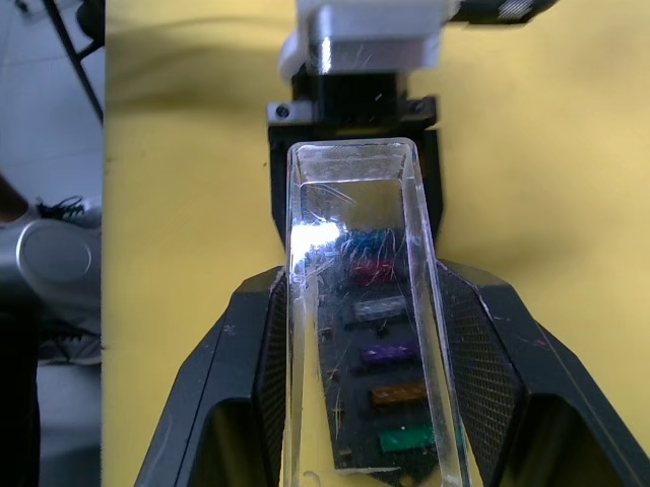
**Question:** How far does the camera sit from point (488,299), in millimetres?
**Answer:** That's 71 mm.

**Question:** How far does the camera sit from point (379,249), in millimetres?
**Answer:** That's 111 mm.

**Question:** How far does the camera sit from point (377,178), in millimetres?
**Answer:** That's 114 mm.

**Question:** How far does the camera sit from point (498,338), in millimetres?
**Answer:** That's 65 mm.

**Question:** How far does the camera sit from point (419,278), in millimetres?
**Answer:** That's 100 mm.

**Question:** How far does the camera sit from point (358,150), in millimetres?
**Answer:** That's 110 mm.

